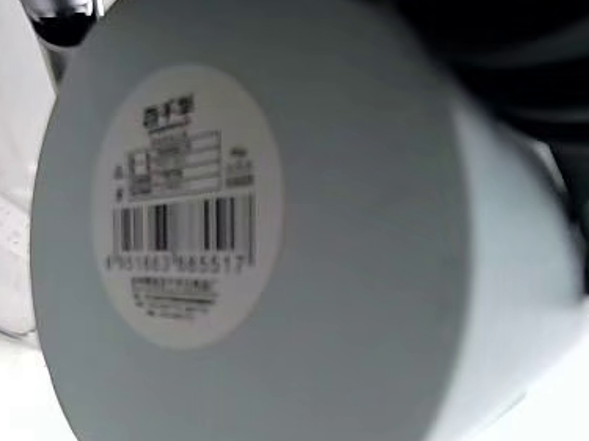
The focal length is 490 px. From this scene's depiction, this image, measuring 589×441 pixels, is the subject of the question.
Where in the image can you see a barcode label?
(189, 228)

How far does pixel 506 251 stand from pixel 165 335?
0.046m

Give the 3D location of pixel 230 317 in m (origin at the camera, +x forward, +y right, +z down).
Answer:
(0.063, -0.008, 0.013)

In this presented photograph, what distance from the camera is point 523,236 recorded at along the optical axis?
6.2 cm

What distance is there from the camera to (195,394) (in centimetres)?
6.5

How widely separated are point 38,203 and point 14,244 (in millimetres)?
822

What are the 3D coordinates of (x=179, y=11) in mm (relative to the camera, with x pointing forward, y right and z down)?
(70, -16, -29)

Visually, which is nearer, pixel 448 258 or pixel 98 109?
pixel 448 258

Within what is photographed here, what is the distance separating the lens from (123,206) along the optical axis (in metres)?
0.075

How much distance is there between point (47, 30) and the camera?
89 mm

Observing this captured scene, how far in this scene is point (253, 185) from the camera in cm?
6.2

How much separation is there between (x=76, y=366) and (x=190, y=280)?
0.109 feet

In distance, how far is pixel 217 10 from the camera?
6.6 cm

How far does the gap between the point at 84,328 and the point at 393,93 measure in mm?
62

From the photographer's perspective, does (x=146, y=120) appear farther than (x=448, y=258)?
Yes

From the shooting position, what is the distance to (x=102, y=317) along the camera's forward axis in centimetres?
7.8

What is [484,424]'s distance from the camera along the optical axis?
7.2 centimetres
